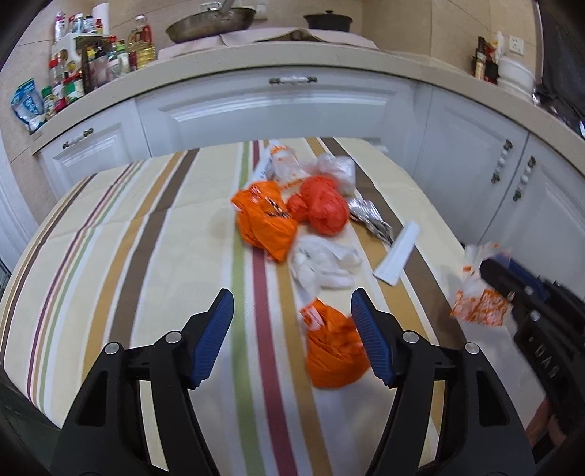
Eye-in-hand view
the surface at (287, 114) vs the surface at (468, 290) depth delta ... 39.4 cm.
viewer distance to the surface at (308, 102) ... 51.4 cm.
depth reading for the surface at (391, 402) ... 11.4 cm.
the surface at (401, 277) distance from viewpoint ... 19.0 cm.
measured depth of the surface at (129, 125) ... 39.9 cm.
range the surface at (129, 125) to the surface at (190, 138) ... 17.6 cm.
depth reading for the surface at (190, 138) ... 49.6 cm.
